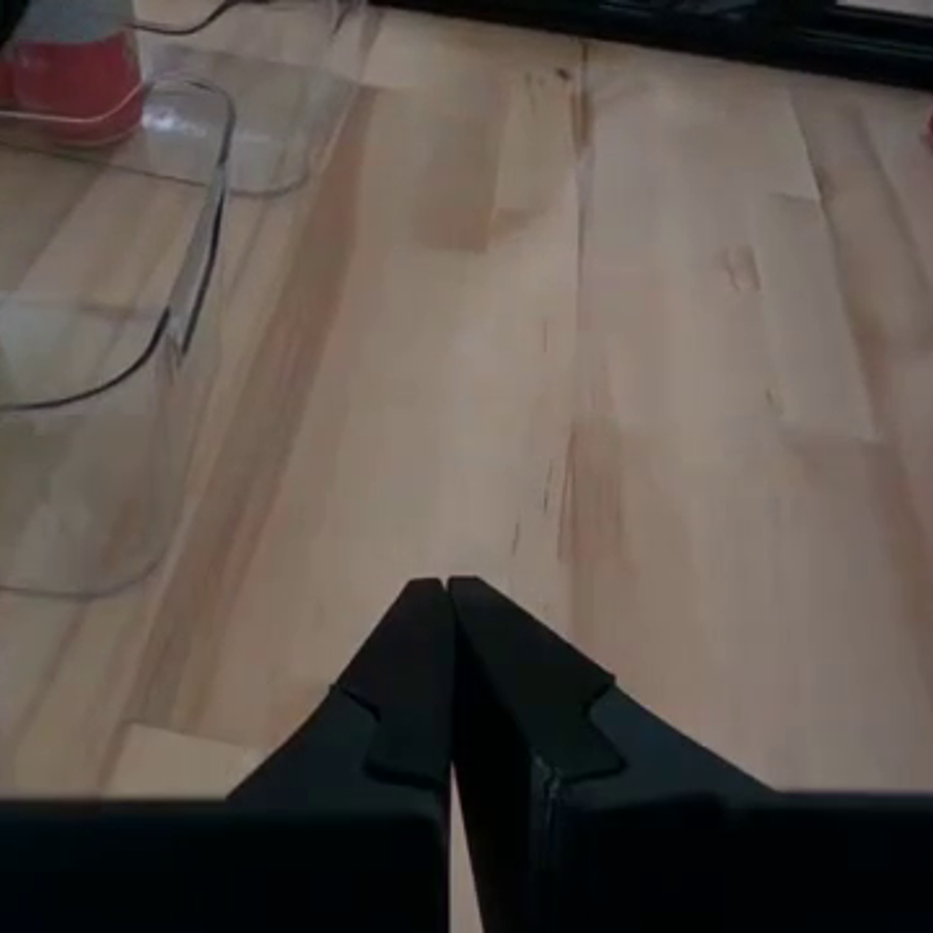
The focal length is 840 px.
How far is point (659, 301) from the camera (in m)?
0.410
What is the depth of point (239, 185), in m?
0.448
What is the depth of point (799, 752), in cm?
27.0
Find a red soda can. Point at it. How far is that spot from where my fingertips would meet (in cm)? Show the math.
Where the fingertips would meet: pixel (433, 621), depth ≈ 11.0 cm
Red soda can: pixel (76, 73), depth ≈ 42.2 cm
Ahead = object depth − fingertip depth = 42.2 − 11.0 = 31.2 cm
Right of the fingertips ≈ -15.2 cm
Down from the fingertips ≈ -22.2 cm
Straight-line distance = √(ahead² + right² + down²) = √(31.2² + (-15.2)² + (-22.2)²) = 41.2 cm
